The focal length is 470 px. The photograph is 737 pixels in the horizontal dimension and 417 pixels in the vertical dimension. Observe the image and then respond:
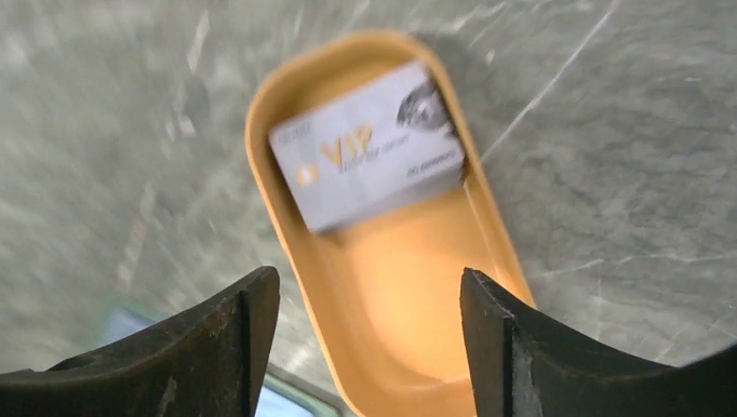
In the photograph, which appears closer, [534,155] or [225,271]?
[534,155]

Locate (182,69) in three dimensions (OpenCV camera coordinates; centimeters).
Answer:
(-11.0, -8.2, 28.2)

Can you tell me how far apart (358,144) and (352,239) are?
58 millimetres

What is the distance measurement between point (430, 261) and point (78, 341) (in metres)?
0.23

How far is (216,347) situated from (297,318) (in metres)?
0.18

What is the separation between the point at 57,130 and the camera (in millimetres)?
296

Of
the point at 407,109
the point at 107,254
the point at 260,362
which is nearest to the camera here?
the point at 260,362

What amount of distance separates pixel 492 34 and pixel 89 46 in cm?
23.9

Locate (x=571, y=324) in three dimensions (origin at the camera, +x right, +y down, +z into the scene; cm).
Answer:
(11.0, 6.3, 24.9)

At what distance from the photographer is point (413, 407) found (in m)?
0.25

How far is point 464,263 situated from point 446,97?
0.09 metres

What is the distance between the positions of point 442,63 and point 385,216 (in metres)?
0.09

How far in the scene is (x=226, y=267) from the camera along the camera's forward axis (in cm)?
28.0

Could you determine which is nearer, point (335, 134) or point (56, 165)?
point (335, 134)

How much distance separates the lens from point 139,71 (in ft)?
0.94

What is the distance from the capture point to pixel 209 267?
0.926 feet

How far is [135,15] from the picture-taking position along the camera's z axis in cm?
28.6

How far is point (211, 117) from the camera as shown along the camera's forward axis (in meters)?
0.28

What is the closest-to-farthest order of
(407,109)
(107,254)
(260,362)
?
1. (260,362)
2. (407,109)
3. (107,254)

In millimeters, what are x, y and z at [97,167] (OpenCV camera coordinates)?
(-165, -25, 293)

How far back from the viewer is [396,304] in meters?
0.26

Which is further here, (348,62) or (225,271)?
(225,271)

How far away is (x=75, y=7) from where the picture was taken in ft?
0.96
